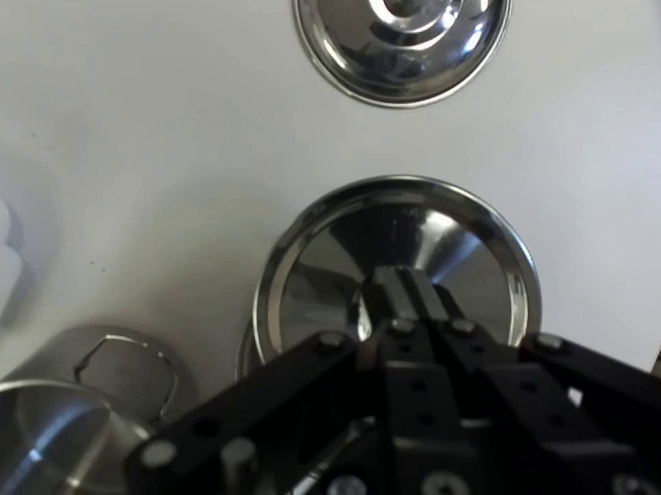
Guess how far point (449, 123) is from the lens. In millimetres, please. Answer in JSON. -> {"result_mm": 230}
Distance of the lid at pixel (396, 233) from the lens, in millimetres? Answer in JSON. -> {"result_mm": 181}
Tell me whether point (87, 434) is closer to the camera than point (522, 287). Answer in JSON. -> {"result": false}
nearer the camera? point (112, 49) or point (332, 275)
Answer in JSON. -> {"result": "point (332, 275)"}
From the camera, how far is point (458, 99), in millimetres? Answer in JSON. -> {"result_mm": 229}
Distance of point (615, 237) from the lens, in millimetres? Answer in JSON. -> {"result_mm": 244}
